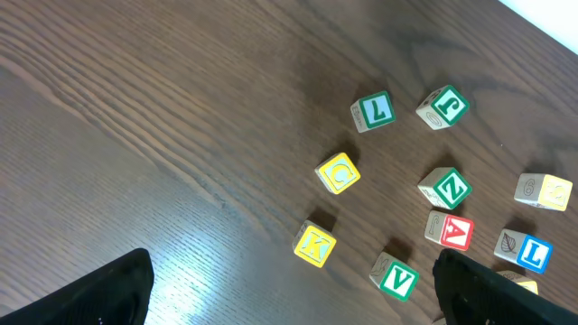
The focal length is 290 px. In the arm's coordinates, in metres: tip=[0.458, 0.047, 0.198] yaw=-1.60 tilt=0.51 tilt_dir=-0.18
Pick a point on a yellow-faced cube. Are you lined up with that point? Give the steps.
Yellow-faced cube: pixel (338, 172)
Spot straight below the gripper: (273, 206)
Offset right in the picture ≈ 0.060 m
Offset up in the picture ≈ 0.034 m
Picture right, in the arm's axes = (cos(yaw), sin(yaw)) = (cos(-1.60), sin(-1.60)) = (-0.029, -1.000)
Picture up, in the arm's axes = (-sin(yaw), cos(yaw)) = (1.000, -0.029)
Move = offset right × picture right + offset up × picture up = 0.060 × (-0.029, -1.000) + 0.034 × (1.000, -0.029) = (0.032, -0.061) m
Target = tip + move = (0.458, 0.047) + (0.032, -0.061) = (0.490, -0.014) m
Length of the move = √(0.032² + (-0.061)²) = 0.069 m
Lined up (within 0.02 m)? 0.069 ≥ 0.02, so no
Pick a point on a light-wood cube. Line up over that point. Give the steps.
Light-wood cube: pixel (444, 106)
Spot straight below the gripper: (273, 206)
Offset right in the picture ≈ 0.165 m
Offset up in the picture ≈ 0.100 m
Picture right, in the arm's axes = (cos(yaw), sin(yaw)) = (cos(-1.60), sin(-1.60)) = (-0.029, -1.000)
Picture up, in the arm's axes = (-sin(yaw), cos(yaw)) = (1.000, -0.029)
Move = offset right × picture right + offset up × picture up = 0.165 × (-0.029, -1.000) + 0.100 × (1.000, -0.029) = (0.095, -0.168) m
Target = tip + move = (0.458, 0.047) + (0.095, -0.168) = (0.553, -0.121) m
Length of the move = √(0.095² + (-0.168)²) = 0.193 m
Already lined up (within 0.02 m)? 0.193 ≥ 0.02, so no
